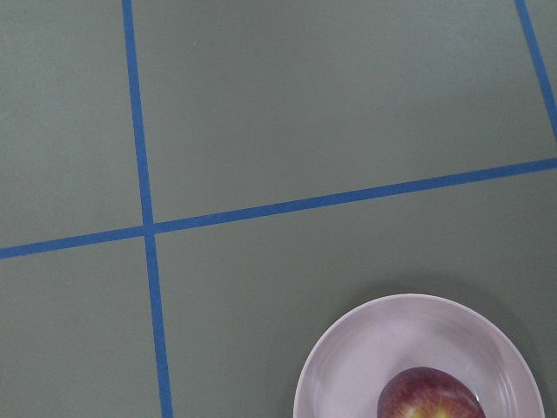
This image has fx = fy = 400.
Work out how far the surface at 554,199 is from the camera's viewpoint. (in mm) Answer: 375 mm
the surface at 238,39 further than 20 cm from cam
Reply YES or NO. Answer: YES
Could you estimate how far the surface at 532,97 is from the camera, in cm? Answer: 39.2 cm
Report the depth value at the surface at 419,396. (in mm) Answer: 285 mm
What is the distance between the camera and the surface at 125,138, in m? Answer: 0.406 m
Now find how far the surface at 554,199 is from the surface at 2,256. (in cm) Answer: 52.9 cm
